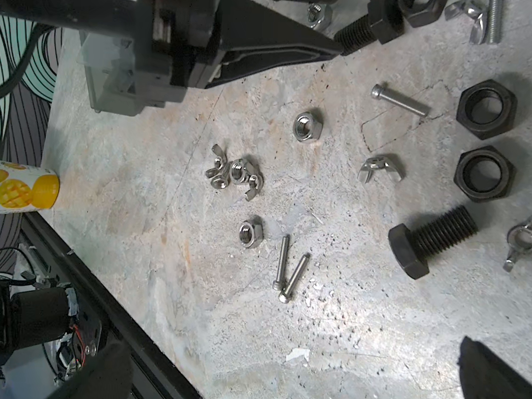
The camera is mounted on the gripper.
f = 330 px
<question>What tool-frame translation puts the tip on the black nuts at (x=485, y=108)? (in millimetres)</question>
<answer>101 mm right, 39 mm up and 104 mm forward.</answer>
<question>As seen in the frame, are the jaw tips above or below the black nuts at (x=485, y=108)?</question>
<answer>Below.</answer>
